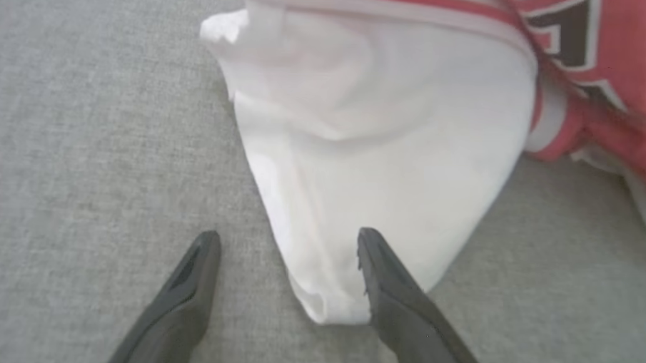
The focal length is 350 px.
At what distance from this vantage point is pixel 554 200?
0.503 feet

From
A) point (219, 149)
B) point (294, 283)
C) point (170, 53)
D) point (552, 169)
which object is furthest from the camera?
point (552, 169)

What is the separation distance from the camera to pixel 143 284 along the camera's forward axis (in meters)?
0.08

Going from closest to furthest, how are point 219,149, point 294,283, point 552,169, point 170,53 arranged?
point 294,283 → point 219,149 → point 170,53 → point 552,169

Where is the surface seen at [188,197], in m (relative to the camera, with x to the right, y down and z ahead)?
(-0.040, 0.005, 0.102)

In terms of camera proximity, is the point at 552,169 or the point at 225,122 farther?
the point at 552,169

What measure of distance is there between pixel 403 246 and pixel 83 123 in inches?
4.25

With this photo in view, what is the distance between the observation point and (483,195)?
0.12m

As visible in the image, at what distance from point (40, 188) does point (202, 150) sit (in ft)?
0.16

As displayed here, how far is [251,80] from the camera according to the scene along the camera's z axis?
12.2 centimetres

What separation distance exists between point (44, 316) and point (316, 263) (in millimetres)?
69

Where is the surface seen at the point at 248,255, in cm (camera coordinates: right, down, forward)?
(-2.1, 2.1, 9.8)

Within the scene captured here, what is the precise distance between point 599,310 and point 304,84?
0.433 ft

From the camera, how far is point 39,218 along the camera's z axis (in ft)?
0.28

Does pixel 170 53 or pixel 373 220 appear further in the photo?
pixel 170 53

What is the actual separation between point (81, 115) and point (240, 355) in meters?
0.09

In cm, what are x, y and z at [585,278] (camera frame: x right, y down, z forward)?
(9.7, 3.6, 13.4)

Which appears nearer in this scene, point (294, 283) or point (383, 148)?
point (294, 283)

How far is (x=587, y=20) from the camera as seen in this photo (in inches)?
3.77

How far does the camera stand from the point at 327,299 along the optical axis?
0.301 ft

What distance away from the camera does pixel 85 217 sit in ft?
0.29

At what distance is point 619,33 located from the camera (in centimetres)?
9.6

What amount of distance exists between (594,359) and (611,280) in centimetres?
3.6
